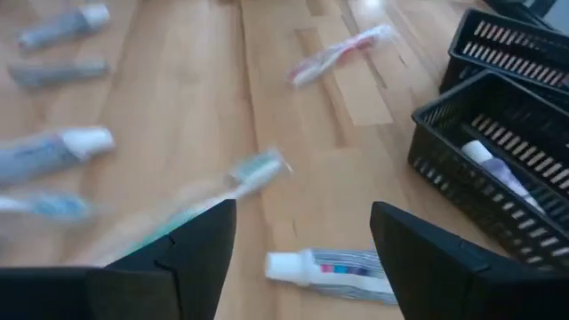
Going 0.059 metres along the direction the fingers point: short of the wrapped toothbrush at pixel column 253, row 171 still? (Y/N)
Y
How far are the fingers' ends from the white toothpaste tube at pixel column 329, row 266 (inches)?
Approx. 3.2 inches
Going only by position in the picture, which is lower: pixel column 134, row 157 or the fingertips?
The fingertips
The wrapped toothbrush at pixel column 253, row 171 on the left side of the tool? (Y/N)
Y
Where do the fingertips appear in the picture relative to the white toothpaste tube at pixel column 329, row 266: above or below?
Above
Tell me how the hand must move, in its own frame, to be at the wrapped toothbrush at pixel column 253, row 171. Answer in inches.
Left 1.3 inches, down 1.1 inches, forward 4.2 inches
